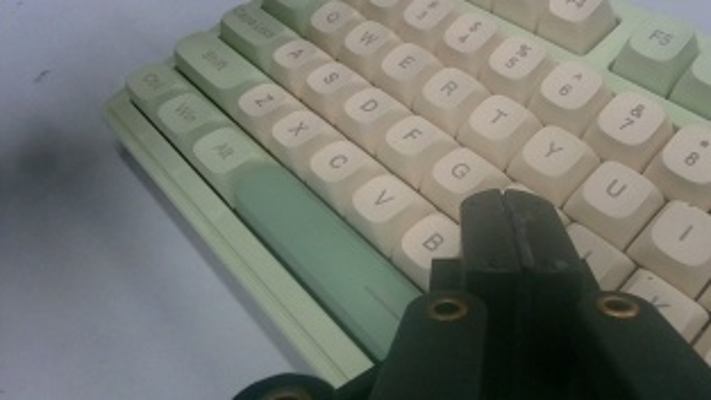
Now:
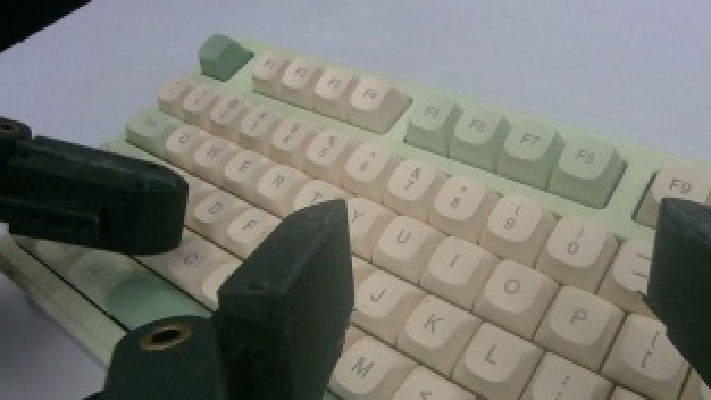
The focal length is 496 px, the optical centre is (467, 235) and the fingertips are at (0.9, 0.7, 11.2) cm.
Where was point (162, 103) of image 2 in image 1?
out of view
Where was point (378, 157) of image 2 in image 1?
[585, 83]
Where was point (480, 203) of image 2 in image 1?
out of view
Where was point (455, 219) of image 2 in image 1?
[689, 180]
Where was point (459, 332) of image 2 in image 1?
[691, 328]
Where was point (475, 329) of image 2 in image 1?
[701, 329]
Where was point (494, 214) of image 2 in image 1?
out of view
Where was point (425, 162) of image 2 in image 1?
[648, 100]
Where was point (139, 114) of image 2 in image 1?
out of view
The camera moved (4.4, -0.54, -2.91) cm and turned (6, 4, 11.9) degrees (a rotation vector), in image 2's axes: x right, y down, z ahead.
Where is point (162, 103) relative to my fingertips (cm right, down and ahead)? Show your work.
Same point in image 1: out of view, so can't triangulate
Depth by eye ≈ 21.2 cm
Right of the camera ≈ -13.2 cm
Down from the camera ≈ -5.7 cm
Offset = (right, down, depth) − fingertips = (-13.2, -5.7, 21.2) − (0.9, 0.7, 11.2) = (-14.1, -6.4, 10.0) cm
Between the fingers? no
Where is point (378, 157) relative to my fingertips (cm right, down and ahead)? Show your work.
Same point in image 1: (585, 83)
Lens distortion: small
Without the rotation = (585, 83) rotated by (-6, -4, -11.9) degrees = (519, 123)
Parallax in x = 519 − 378 = 141 px
Pixels from centre = 519 − 467 = 52 px
Depth = (focal length × move right − pixels from centre × move ahead) / parallax = (496 × 4.4 − 52 × (-2.91)) / 141 = (2182.4 − (-151.32)) / 141 = 2333.72 / 141 = 16.6 cm
Right of the camera = (x − centre x) × depth / focal length = (378 − 467) × 16.6 / 496 = -3.0 cm
Down from the camera = (y − centre y) × depth / focal length = (157 − 235) × 16.6 / 496 = -2.6 cm
Offset = (right, down, depth) − fingertips = (-3.0, -2.6, 16.6) − (0.9, 0.7, 11.2) = (-3.9, -3.3, 5.4) cm
Between the fingers? no
